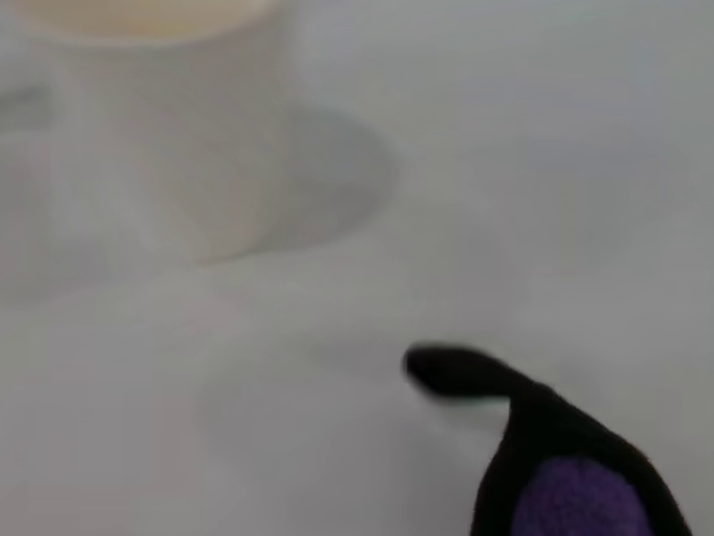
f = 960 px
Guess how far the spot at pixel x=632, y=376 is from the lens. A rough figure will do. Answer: 0.24 m
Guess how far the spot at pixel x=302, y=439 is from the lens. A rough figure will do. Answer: 0.22 m
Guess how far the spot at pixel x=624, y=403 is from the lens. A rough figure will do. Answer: 0.23 m
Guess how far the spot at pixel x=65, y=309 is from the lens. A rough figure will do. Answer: 0.25 m
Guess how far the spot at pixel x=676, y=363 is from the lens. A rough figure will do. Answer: 0.24 m
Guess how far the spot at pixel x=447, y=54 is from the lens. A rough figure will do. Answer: 0.33 m
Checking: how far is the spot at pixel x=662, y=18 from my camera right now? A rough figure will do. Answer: 0.35 m
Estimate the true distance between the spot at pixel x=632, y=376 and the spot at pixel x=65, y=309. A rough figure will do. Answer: 0.14 m
